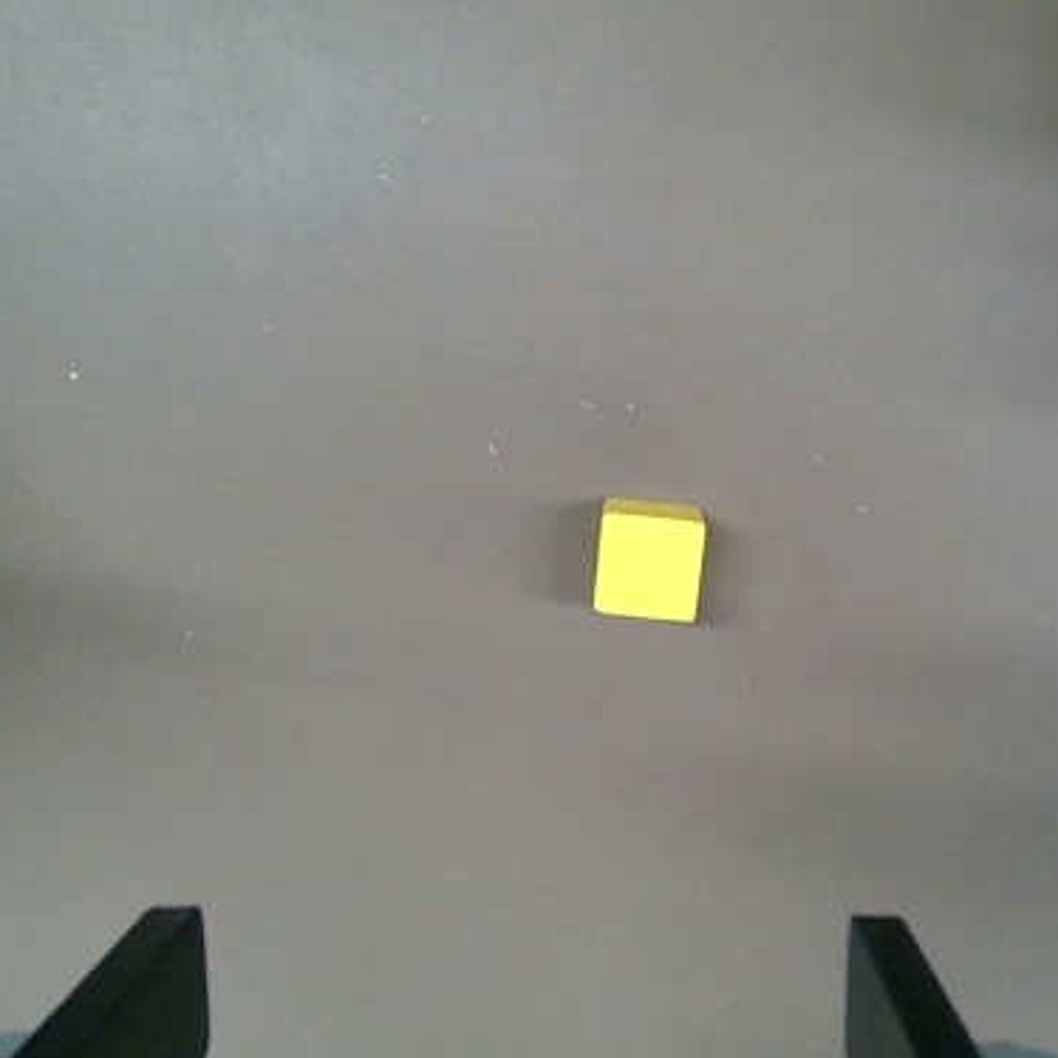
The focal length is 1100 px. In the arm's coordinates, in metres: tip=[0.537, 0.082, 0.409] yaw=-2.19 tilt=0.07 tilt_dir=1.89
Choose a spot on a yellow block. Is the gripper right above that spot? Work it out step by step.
Yellow block: at (649, 553)
Going straight down, the gripper lands at: (609, 539)
Error right in the picture ~ 0.020 m
Error up in the picture ~ -0.007 m
Picture right, in the arm's axes = (cos(yaw), sin(yaw)) = (cos(-2.19), sin(-2.19)) = (-0.580, -0.814)
Picture up, in the arm's axes = (-sin(yaw), cos(yaw)) = (0.814, -0.580)
Move = error right * picture right + error up * picture up = 0.020 * (-0.580, -0.814) + (-0.007) * (0.814, -0.580) = (-0.017, -0.012) m
Target = tip + move = (0.537, 0.082) + (-0.017, -0.012) = (0.520, 0.070) m
Distance to move = sqrt((-0.017)**2 + (-0.012)**2) = 0.021 m
Lined up (within 0.02 m)? 0.021 >= 0.02, so no
